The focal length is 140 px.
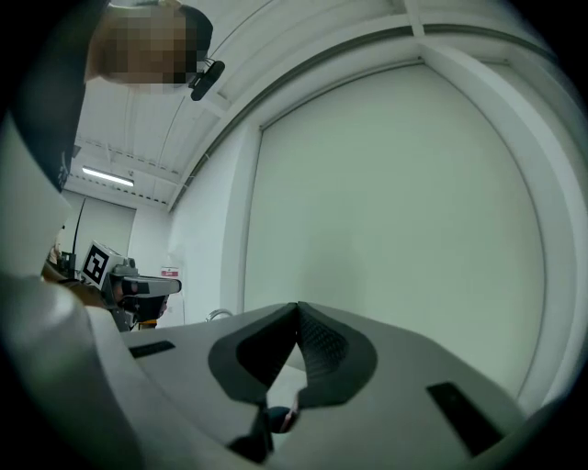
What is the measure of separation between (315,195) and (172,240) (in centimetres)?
301.9

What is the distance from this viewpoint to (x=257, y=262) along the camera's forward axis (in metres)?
0.804

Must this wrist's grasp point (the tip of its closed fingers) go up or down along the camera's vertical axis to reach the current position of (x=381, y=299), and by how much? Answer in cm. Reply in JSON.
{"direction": "down", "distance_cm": 18.0}

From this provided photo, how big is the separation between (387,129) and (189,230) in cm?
192.6

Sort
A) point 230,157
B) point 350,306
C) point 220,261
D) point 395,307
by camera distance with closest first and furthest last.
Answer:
point 395,307, point 350,306, point 220,261, point 230,157

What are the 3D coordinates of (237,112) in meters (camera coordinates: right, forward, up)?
(-0.582, 1.079, 1.224)

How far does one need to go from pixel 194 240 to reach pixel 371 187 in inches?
58.00

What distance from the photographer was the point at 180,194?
2475 millimetres

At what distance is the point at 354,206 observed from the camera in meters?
0.546

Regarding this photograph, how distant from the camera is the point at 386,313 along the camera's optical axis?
1.287 feet

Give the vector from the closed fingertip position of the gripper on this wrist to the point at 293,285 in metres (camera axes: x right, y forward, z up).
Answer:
(0.000, 0.523, -0.195)

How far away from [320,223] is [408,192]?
385 millimetres

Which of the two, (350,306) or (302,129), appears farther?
(302,129)

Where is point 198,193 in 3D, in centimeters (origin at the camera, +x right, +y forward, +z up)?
(-116.9, 145.8, 48.9)

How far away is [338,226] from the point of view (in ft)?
1.863

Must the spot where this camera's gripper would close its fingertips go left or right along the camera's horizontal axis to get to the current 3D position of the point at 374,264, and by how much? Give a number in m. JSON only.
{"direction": "right", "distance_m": 0.293}

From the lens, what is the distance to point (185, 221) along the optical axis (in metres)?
1.650

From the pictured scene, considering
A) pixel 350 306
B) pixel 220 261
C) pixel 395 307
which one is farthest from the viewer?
pixel 220 261

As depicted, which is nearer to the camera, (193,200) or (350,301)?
(350,301)

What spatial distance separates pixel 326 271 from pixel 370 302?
0.682 ft

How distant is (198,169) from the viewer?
6.244 feet

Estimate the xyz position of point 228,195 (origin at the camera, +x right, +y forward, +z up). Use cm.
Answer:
(-44.9, 86.4, 25.2)

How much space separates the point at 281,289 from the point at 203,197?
1.252m

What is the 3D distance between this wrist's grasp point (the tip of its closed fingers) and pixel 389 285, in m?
0.468

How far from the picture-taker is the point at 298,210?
710mm

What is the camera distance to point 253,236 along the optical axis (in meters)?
0.878

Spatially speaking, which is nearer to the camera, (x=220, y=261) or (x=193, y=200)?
(x=220, y=261)
